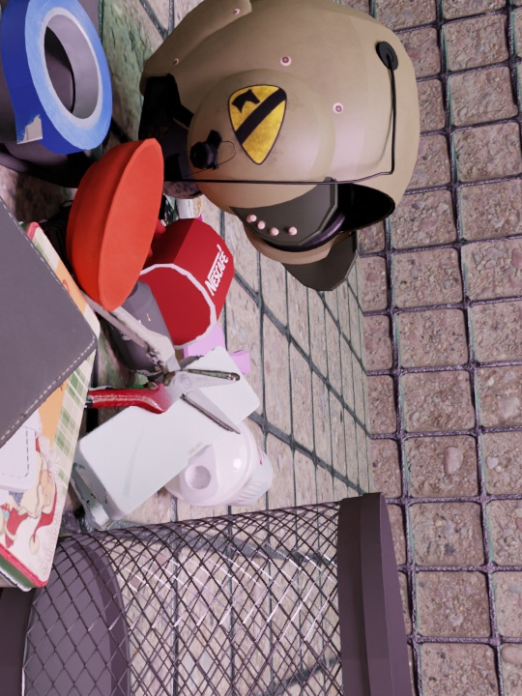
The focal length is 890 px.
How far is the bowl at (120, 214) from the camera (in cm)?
61.7
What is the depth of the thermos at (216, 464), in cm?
89.2
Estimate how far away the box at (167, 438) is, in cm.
70.9
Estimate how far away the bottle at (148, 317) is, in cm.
76.4
